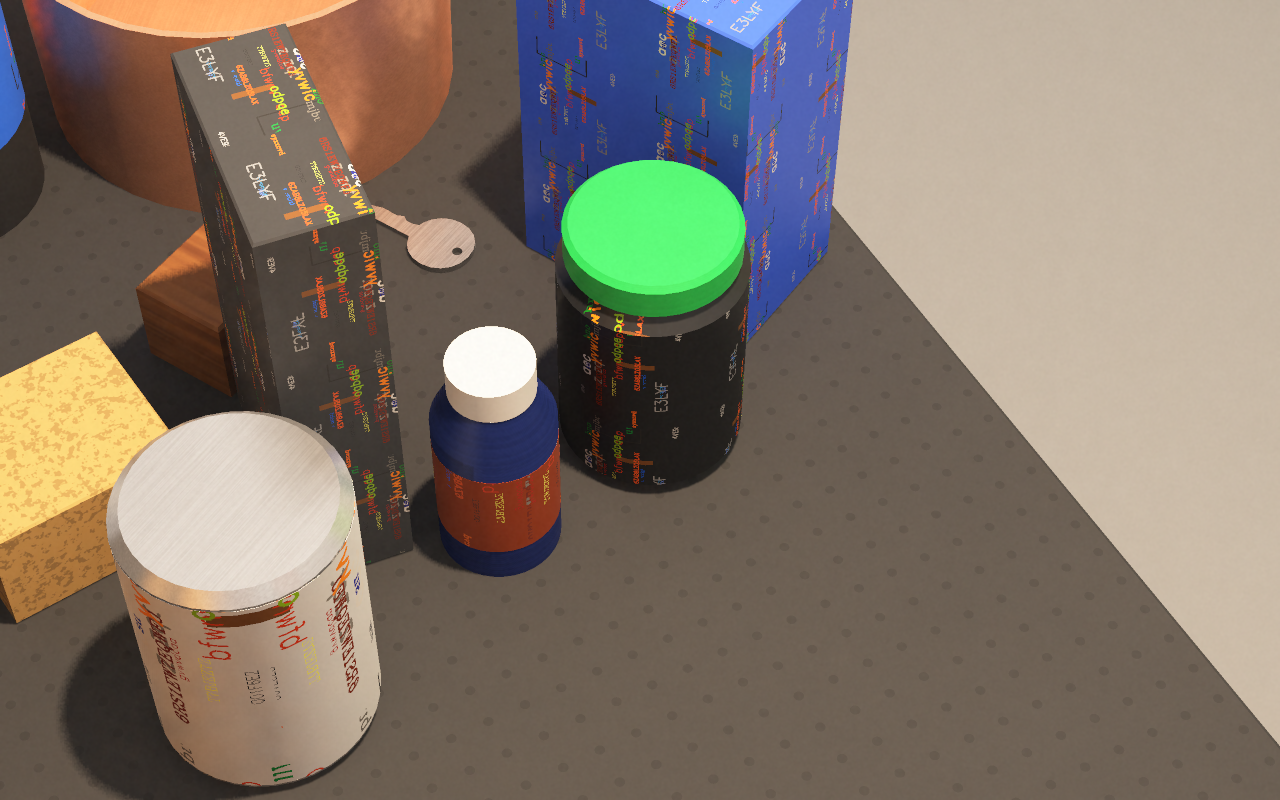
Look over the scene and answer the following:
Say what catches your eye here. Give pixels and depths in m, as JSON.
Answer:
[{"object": "key", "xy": [432, 241], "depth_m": 0.917}, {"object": "jar", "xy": [651, 321], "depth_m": 0.776}]

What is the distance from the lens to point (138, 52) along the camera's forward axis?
86.4 cm

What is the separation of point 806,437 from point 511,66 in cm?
22.6

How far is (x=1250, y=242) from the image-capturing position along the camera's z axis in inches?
74.05

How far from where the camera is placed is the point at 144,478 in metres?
0.710

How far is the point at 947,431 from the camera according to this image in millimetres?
863

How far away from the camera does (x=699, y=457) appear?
835 millimetres

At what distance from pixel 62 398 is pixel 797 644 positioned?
0.265m

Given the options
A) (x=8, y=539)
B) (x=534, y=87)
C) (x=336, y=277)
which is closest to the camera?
(x=336, y=277)

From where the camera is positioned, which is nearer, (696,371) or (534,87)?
(696,371)

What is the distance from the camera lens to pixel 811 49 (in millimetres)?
806

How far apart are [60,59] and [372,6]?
0.407 ft

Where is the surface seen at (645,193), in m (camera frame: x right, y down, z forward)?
(0.002, -0.069, 0.790)

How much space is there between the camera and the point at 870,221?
189.2 centimetres

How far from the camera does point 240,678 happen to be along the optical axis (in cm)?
71.3

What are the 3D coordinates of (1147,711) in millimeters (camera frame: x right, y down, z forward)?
(169, 104, 789)

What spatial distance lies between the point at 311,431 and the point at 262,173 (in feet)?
0.265

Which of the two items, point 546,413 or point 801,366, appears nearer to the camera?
point 546,413
